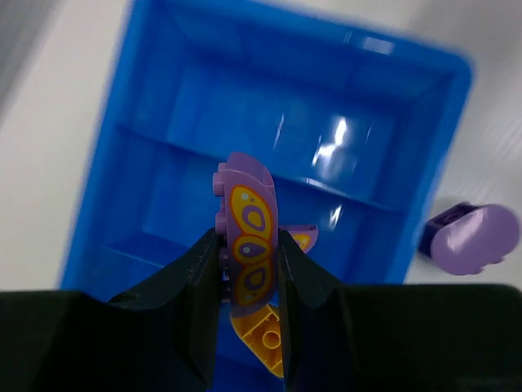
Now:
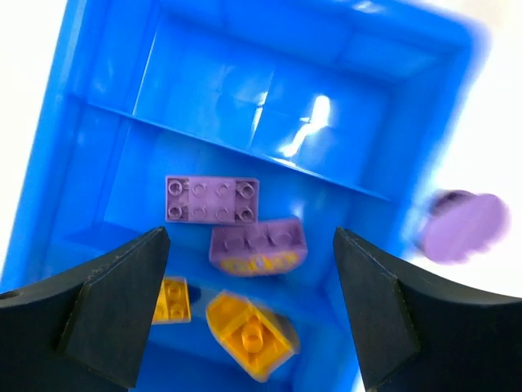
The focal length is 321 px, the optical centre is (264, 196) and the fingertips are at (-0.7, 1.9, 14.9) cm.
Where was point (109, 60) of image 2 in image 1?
[149, 93]
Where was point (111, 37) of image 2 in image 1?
[151, 77]
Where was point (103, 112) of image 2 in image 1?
[145, 138]
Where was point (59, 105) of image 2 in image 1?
[111, 133]
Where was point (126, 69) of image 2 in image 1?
[163, 101]
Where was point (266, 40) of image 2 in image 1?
[283, 73]
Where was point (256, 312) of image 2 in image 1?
[274, 311]
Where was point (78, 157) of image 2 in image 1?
[125, 177]
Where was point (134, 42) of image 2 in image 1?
[169, 79]
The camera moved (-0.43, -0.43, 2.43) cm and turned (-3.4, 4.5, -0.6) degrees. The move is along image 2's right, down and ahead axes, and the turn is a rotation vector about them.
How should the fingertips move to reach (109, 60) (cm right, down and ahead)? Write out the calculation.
Same point in image 1: (149, 93)
Lens distortion: small, but the shift is too small to rely on once the turn is undone
Depth by eye ≈ 19.2 cm
Right of the camera ≈ -9.4 cm
Down from the camera ≈ -8.3 cm
Offset = (right, down, depth) - fingertips = (-9.4, -8.3, 19.2) - (-0.7, 1.9, 14.9) = (-8.7, -10.2, 4.3) cm
Is that point where the fingertips would close? no
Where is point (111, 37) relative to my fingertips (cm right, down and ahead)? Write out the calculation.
Same point in image 1: (151, 77)
Lens distortion: small, but the shift is too small to rely on once the turn is undone
Depth by eye ≈ 18.6 cm
Right of the camera ≈ -9.0 cm
Down from the camera ≈ -9.3 cm
Offset = (right, down, depth) - fingertips = (-9.0, -9.3, 18.6) - (-0.7, 1.9, 14.9) = (-8.3, -11.2, 3.7) cm
Is that point where the fingertips would close? no
